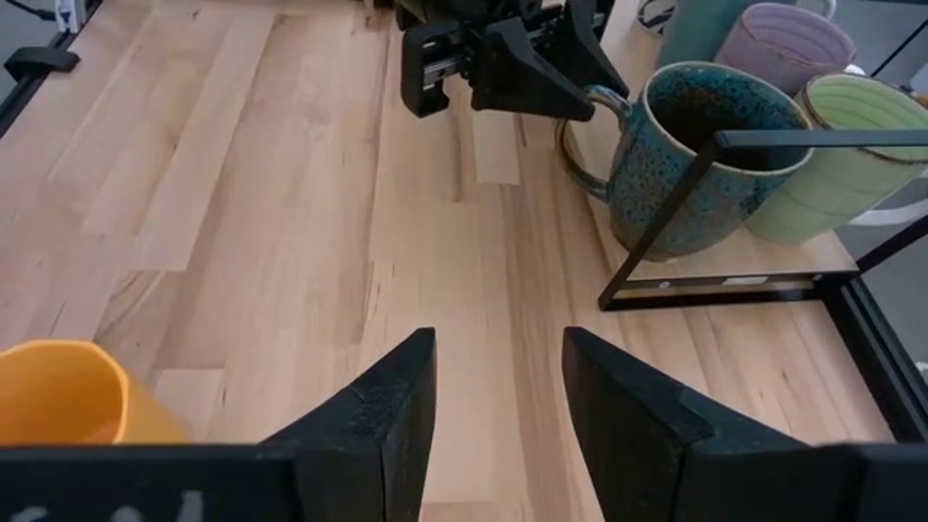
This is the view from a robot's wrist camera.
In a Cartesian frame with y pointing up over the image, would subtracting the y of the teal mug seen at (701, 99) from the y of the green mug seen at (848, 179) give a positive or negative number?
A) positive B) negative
B
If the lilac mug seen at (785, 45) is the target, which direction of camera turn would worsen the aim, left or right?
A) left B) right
A
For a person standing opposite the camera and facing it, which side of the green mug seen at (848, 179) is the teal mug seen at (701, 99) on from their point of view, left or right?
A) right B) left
A
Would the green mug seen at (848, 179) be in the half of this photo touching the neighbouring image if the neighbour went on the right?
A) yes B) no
A
